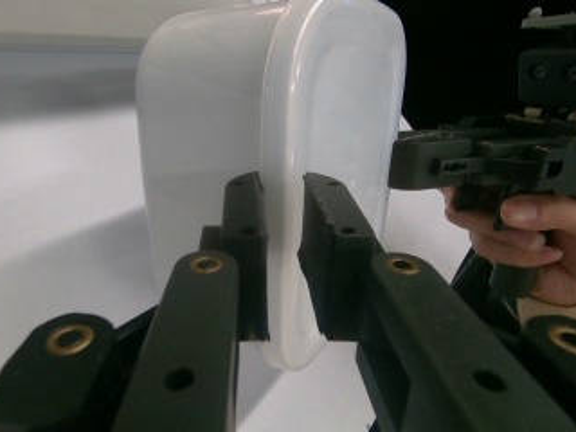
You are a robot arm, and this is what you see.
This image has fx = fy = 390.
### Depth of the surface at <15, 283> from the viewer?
The surface at <15, 283> sits about 6.0 in away.

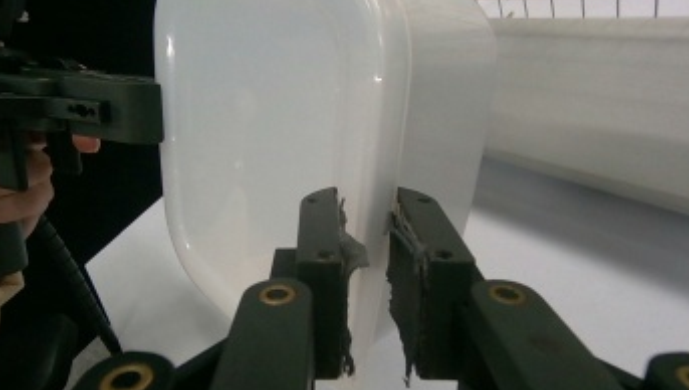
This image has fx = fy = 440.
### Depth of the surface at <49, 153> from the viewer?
The surface at <49, 153> sits about 8.6 in away.

